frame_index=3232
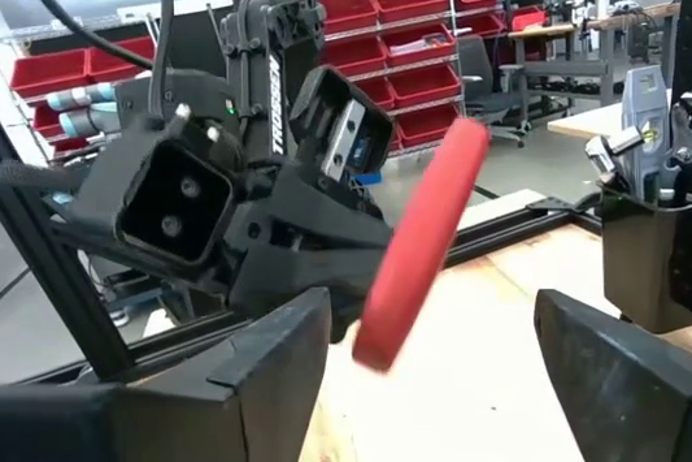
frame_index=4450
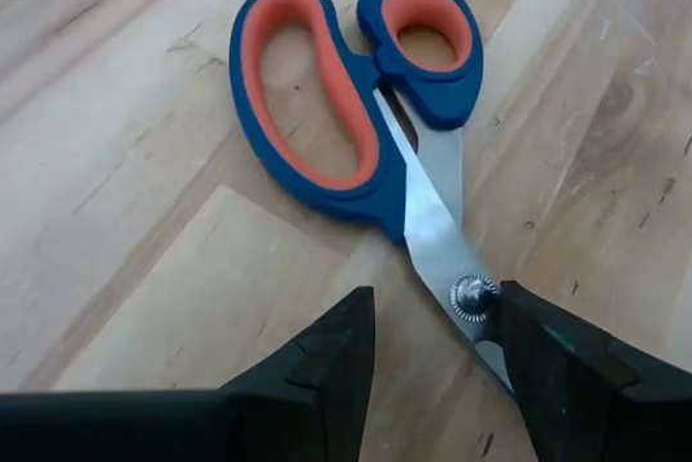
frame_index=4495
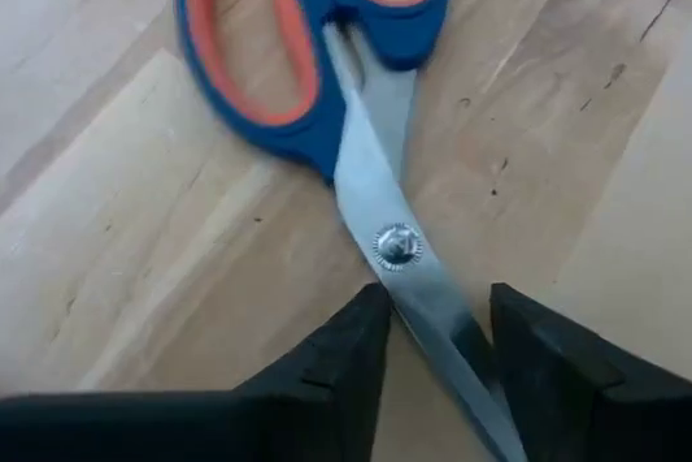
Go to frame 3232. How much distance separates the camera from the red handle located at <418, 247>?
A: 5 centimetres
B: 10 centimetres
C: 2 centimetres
B

